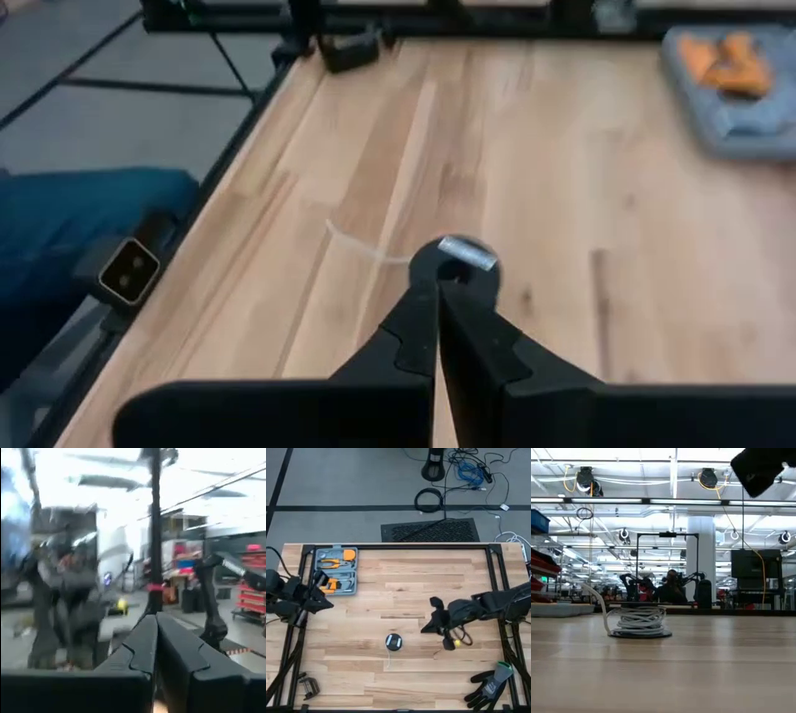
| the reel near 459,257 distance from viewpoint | 30 centimetres. |
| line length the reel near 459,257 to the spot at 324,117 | 26 centimetres. |
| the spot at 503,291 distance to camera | 32 centimetres. |
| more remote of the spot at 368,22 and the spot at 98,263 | The spot at 368,22. |
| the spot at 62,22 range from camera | 248 centimetres. |
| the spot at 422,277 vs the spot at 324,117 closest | The spot at 422,277. |
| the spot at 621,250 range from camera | 33 centimetres. |
